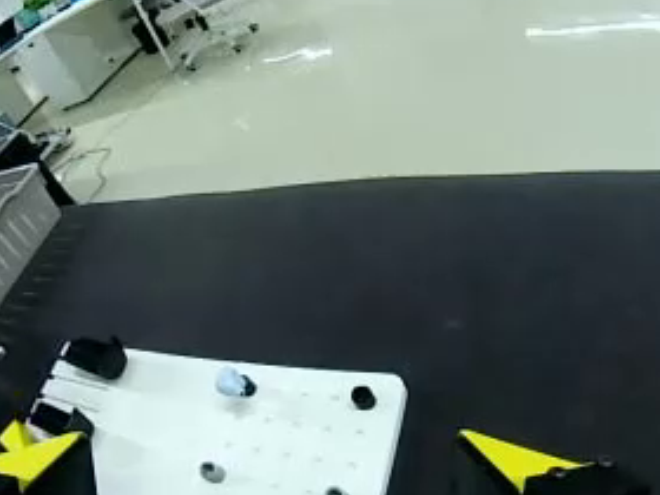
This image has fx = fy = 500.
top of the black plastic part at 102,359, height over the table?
3.0 cm
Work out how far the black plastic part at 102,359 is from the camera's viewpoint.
35.4 cm
